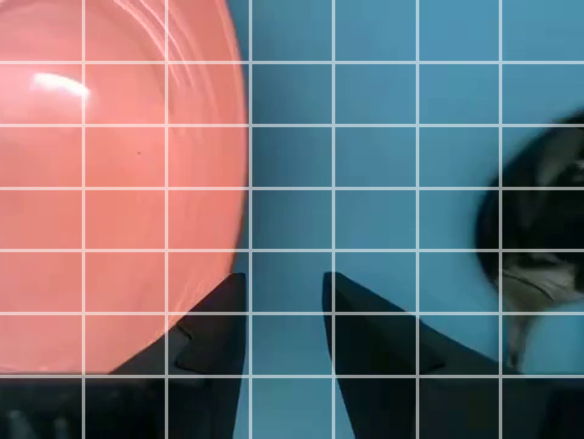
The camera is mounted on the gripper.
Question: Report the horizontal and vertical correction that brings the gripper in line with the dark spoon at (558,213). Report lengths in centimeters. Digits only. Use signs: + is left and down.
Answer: [-7.1, -2.1]

